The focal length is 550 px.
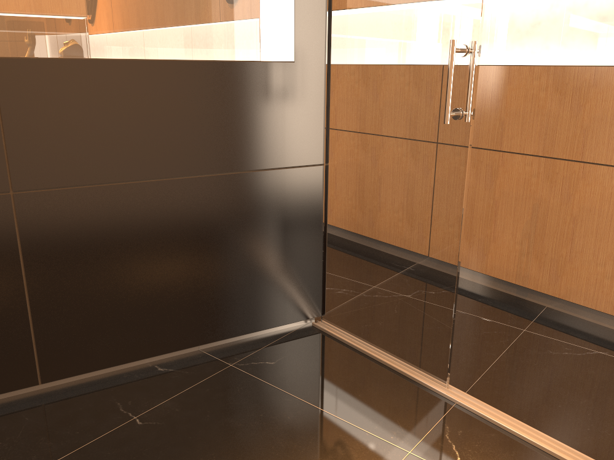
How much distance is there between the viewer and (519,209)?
3381mm

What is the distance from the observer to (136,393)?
8.12ft

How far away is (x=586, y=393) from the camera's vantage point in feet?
8.22

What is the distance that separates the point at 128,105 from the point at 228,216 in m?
0.69

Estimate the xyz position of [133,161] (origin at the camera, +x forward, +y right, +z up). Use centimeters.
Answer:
(239, -76, 30)

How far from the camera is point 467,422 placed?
2.29 metres

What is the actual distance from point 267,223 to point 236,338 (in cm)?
66

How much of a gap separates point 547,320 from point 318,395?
158 cm

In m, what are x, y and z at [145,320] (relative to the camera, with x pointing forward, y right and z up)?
(2.61, -0.77, -0.43)

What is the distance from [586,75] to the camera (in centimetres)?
294

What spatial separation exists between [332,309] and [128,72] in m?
1.61

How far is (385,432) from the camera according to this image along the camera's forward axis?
2226 mm

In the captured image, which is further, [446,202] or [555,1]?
[555,1]

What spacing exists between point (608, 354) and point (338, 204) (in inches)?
63.7

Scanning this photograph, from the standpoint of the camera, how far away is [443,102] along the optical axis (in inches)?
88.1

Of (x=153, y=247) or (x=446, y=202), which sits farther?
(x=153, y=247)

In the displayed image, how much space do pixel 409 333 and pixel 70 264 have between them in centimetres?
158

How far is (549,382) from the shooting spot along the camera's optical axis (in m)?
2.59

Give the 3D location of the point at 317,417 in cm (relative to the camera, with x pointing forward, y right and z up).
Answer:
(232, 4, -80)

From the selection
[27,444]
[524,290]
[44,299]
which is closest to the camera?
[27,444]

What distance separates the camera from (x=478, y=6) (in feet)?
6.71

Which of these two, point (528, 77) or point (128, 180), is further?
point (528, 77)

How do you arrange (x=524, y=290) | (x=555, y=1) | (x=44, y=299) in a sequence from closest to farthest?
(x=44, y=299)
(x=555, y=1)
(x=524, y=290)
